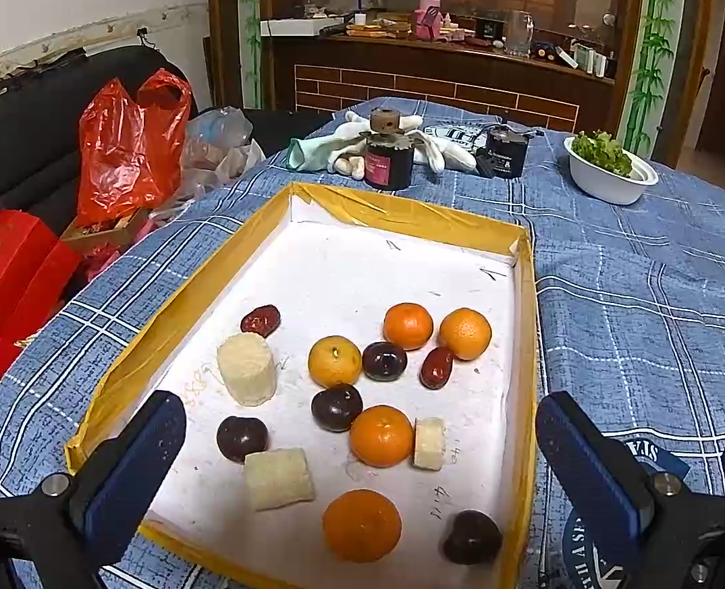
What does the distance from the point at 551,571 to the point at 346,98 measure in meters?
1.414

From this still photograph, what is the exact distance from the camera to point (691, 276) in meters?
0.359

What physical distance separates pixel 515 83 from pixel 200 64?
1364 millimetres

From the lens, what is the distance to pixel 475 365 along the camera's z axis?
28.1cm

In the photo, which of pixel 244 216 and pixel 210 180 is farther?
pixel 210 180

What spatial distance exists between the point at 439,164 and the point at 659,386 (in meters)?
0.336

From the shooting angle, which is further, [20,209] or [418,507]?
[20,209]

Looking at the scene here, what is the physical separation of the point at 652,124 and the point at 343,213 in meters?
1.383

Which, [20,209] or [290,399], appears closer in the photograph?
[290,399]

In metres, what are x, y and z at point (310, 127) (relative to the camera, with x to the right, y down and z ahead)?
(-0.170, -0.537, 1.259)

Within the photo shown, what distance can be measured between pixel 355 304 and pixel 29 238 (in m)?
0.651

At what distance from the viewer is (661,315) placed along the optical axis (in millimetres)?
323

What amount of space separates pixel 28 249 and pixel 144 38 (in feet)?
3.121

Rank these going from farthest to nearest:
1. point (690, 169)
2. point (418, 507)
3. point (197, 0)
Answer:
point (690, 169) → point (197, 0) → point (418, 507)

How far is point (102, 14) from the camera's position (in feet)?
3.315

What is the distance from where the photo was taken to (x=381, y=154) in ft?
1.486

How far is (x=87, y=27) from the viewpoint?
97.4cm

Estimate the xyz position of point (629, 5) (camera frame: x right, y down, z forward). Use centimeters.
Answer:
(80.6, -85.0, 81.9)

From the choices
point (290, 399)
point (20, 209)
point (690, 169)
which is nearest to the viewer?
point (290, 399)

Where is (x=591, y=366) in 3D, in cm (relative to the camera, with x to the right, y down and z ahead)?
(17.5, 5.7, 28.1)

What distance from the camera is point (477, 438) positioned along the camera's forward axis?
0.773 feet

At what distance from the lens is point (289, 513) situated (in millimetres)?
194

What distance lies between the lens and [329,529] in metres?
0.168
